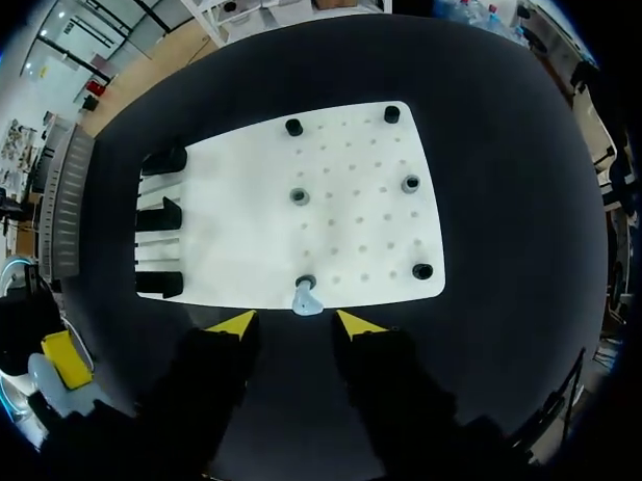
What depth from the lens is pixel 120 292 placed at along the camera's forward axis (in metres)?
0.19

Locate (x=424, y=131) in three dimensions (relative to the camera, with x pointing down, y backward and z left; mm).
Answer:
(-89, -152, -87)

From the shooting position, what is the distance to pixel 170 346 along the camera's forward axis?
0.18m

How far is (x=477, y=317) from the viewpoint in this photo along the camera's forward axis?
0.14 m

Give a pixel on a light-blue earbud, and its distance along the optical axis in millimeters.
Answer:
[307, 299], 123 millimeters

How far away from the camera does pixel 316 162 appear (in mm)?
159

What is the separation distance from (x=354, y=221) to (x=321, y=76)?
149 mm

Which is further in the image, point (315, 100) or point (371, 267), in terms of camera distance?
point (315, 100)

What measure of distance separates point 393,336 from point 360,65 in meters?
0.23

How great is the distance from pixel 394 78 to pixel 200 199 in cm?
21.6

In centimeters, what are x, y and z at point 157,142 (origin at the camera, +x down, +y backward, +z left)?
(-12.3, -20.0, 20.3)

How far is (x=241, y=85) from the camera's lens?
7.28 inches

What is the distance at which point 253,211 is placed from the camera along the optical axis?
0.16 metres

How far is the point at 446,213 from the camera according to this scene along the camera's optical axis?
146 millimetres

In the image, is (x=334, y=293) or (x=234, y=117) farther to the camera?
(x=234, y=117)

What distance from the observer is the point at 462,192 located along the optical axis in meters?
0.14

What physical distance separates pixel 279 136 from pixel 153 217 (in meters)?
0.14
